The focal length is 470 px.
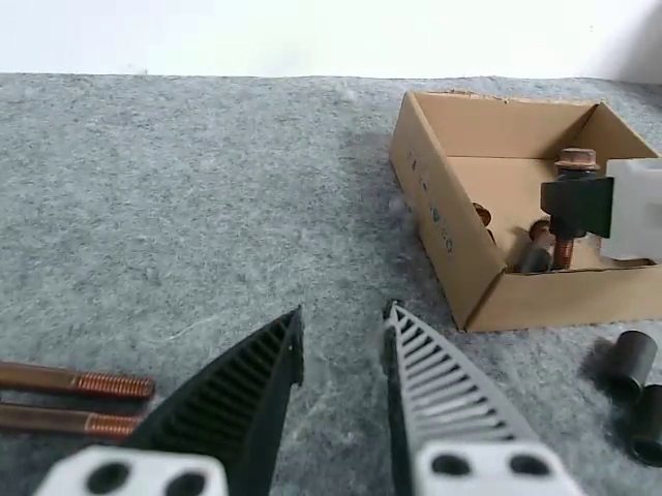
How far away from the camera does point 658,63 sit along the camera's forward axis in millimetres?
494

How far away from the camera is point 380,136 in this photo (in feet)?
1.192

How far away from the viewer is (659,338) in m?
0.260

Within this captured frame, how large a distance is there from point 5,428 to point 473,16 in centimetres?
43.9

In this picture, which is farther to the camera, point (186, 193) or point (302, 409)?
point (186, 193)

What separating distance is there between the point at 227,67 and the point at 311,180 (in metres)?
0.152

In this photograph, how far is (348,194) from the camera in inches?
12.09

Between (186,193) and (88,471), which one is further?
(186,193)

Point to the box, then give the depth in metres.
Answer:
(445,217), 0.254 metres

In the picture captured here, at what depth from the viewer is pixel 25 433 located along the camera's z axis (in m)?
0.175

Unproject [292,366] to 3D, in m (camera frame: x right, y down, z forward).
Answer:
(-0.010, 0.031, 0.120)

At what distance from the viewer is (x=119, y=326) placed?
0.700 ft

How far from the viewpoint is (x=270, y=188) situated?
0.300 metres

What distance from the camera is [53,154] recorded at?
29.2 cm

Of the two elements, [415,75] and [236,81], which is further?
[415,75]

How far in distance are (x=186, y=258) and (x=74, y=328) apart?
0.062 m

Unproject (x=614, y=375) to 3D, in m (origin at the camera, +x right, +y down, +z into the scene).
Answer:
(0.137, 0.062, 0.226)

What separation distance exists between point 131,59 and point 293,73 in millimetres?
131
